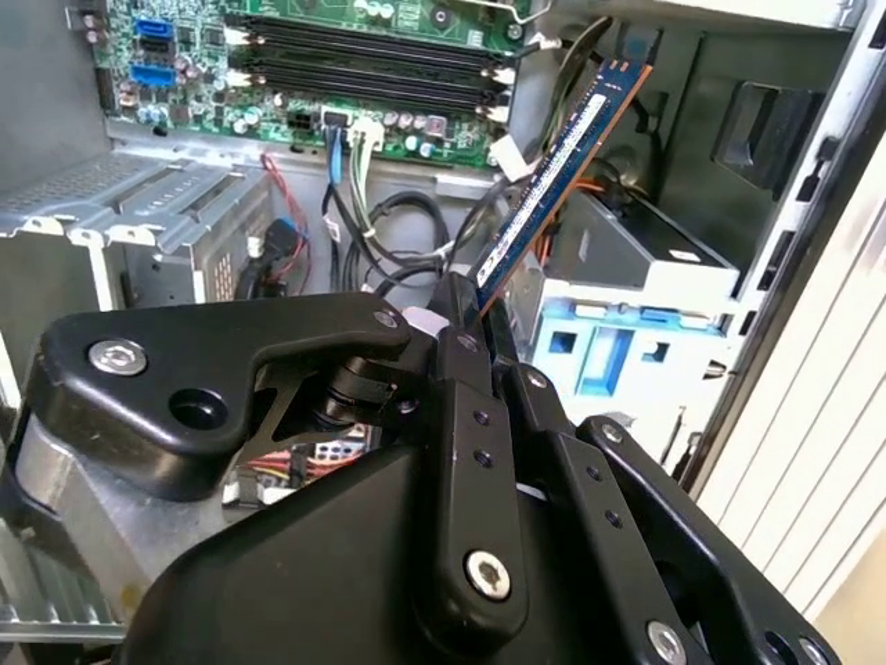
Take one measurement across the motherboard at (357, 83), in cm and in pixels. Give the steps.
Actual size: about 23.9 cm
Edge pixels: (98, 83), (512, 83)
Size in pixels = 512 - 98 = 414 px
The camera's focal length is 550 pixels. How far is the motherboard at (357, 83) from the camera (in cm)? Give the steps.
Distance from the camera = focal length * actual size / size in pixels = 550 * 23.9 / 414 = 31.8 cm
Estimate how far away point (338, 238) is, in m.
0.36
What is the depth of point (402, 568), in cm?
6.7
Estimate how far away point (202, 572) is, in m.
0.06
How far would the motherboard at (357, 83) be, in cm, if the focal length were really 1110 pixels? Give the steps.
Distance from the camera = focal length * actual size / size in pixels = 1110 * 23.9 / 414 = 64.1 cm
